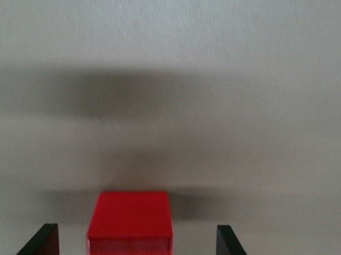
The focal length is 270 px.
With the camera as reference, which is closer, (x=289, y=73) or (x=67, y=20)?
(x=67, y=20)

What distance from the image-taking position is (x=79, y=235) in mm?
194

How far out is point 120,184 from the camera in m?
0.185

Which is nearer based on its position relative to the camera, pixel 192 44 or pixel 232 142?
pixel 192 44

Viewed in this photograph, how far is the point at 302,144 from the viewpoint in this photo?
0.189 meters

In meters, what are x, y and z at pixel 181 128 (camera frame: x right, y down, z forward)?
(0.007, 0.001, 0.177)

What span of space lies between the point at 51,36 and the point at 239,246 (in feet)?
0.495

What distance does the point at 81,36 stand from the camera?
0.508 feet

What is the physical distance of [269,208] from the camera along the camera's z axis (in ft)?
0.663

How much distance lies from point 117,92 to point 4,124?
2.99 inches

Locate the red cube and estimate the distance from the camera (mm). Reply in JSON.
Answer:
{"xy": [130, 236], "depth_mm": 138}

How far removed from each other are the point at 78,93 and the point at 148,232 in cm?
9.3

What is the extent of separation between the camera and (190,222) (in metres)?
0.200

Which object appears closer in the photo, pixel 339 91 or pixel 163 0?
pixel 163 0

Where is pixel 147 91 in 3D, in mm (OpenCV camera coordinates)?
(-15, -23, 168)

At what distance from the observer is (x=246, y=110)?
178 mm

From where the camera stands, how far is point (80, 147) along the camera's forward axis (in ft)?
0.573

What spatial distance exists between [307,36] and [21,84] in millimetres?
177
